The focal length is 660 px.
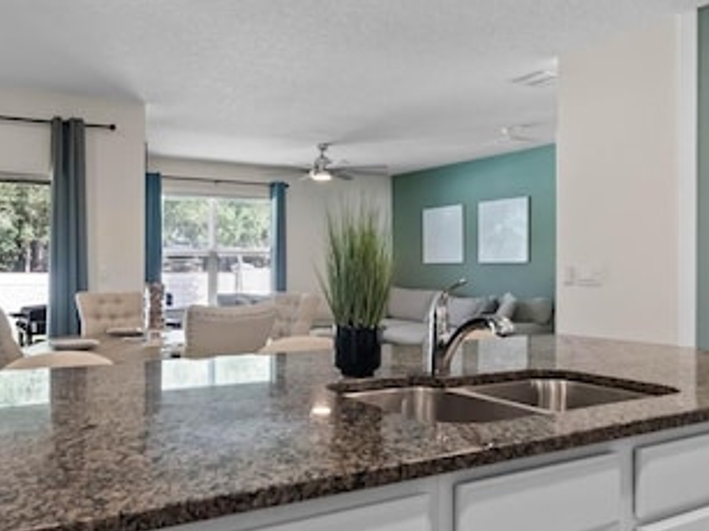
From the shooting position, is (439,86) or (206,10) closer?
(206,10)

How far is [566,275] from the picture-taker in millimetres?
4282

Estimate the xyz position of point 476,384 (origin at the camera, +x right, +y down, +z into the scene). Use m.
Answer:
(0.32, 0.32, 1.80)

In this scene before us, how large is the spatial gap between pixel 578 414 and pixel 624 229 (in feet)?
9.47

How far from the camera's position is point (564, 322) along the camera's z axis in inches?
170

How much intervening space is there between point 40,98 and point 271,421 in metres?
4.59

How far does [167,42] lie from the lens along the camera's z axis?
3908 mm

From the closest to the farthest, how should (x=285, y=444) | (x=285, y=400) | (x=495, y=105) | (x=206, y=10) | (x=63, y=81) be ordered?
1. (x=285, y=444)
2. (x=285, y=400)
3. (x=206, y=10)
4. (x=63, y=81)
5. (x=495, y=105)

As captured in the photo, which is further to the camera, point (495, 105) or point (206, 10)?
point (495, 105)

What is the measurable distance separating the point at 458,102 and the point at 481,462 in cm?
478

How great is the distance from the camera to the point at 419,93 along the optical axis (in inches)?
206

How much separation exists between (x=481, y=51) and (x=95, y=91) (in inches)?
113

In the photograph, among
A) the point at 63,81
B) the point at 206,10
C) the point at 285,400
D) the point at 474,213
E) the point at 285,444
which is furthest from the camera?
the point at 474,213

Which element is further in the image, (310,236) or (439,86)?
(310,236)

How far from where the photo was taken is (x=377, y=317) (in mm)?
1805

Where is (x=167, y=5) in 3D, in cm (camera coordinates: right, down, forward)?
(-98, -135, 337)

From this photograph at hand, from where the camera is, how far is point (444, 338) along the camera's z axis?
6.16 feet

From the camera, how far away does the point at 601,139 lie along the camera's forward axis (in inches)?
161

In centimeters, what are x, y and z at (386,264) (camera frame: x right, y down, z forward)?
(8, 0, 180)

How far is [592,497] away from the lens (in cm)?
125

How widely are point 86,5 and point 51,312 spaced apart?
2467mm

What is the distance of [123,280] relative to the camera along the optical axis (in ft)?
17.1

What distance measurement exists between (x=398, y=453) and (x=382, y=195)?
28.1 ft
